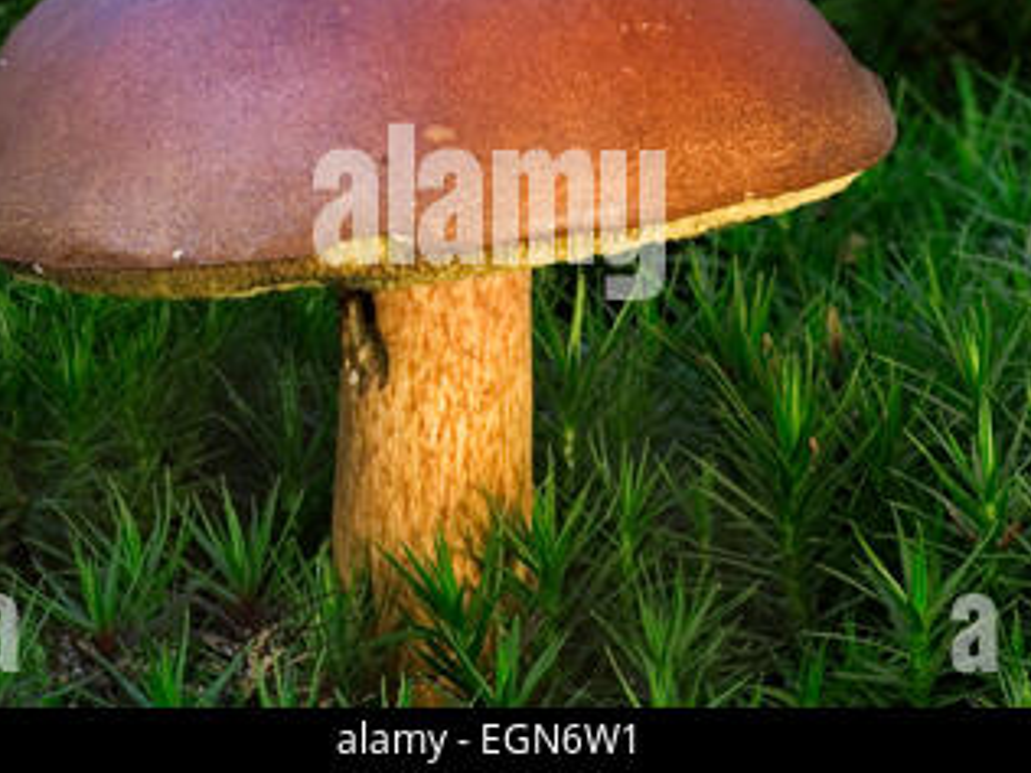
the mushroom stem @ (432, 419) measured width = 2 cm
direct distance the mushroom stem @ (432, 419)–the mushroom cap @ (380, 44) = 6 cm
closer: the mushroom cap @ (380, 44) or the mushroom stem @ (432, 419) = the mushroom cap
